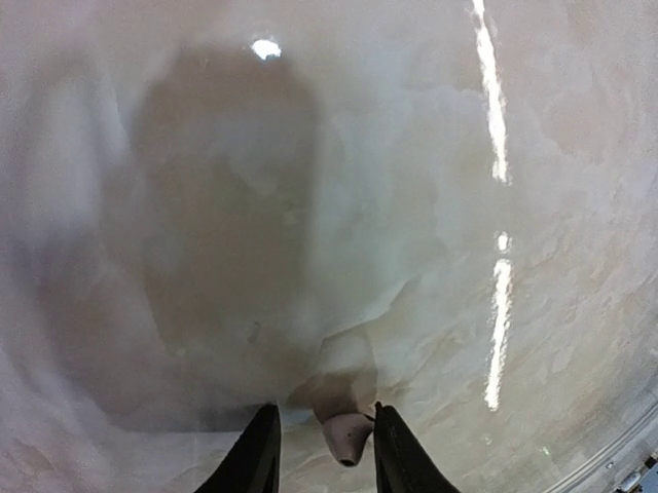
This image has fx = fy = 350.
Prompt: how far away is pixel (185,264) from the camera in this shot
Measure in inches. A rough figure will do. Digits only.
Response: 3

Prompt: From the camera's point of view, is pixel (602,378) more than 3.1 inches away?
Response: Yes.

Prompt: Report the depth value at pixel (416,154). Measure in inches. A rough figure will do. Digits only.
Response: 3

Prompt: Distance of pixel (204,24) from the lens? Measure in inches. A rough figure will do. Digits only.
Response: 2

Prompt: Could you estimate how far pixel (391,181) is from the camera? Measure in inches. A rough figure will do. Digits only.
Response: 3

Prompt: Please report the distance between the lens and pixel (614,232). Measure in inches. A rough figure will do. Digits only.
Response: 4

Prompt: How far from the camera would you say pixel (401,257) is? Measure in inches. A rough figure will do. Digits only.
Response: 3

